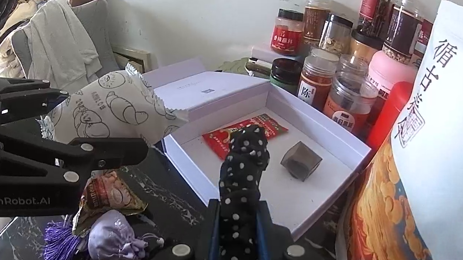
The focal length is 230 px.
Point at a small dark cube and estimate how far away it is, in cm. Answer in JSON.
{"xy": [301, 164], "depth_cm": 30.8}
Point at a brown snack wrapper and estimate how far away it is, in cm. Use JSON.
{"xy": [108, 194], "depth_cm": 23.6}
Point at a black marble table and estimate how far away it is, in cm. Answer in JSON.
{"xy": [171, 183], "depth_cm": 30.9}
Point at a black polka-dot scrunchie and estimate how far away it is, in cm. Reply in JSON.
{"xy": [243, 186], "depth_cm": 11.6}
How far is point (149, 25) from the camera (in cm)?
77.3
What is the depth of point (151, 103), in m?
0.14
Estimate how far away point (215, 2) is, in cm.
58.1
